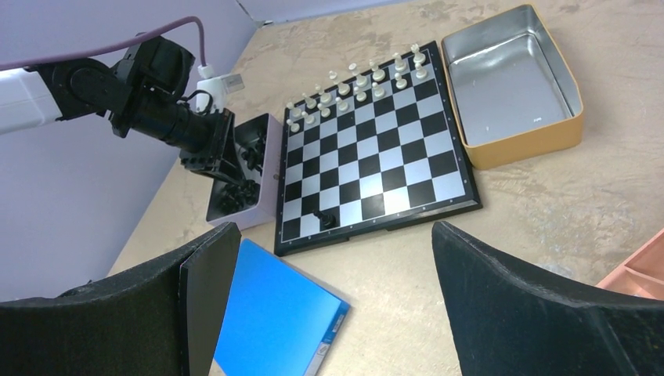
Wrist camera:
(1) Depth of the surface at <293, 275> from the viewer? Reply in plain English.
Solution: Estimated at 45.0 centimetres.
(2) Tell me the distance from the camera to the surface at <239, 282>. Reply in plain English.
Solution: 49.9 centimetres.
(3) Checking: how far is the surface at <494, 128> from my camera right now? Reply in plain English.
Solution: Estimated at 40.8 centimetres.
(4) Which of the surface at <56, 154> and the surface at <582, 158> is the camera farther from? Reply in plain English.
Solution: the surface at <56, 154>
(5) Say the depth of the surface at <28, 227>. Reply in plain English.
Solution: Somewhere near 61.6 centimetres.
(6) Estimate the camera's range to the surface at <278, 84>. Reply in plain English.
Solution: Roughly 70.3 centimetres from the viewpoint.
